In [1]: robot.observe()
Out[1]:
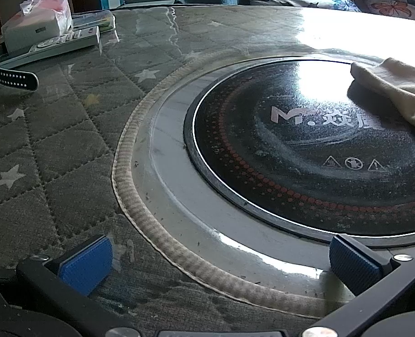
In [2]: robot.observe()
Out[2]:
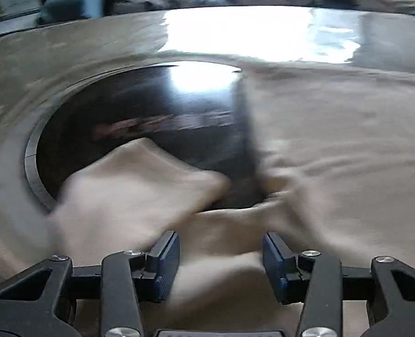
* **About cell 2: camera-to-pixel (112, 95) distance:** 31 centimetres
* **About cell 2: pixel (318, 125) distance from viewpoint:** 26 centimetres
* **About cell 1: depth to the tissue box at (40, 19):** 39 centimetres
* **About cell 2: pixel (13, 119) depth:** 28 centimetres
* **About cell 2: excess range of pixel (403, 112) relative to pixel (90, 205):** 10 centimetres
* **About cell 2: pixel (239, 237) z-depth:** 18 centimetres
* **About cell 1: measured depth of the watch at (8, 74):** 31 centimetres
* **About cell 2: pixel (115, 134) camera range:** 27 centimetres
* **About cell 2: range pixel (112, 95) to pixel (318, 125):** 19 centimetres
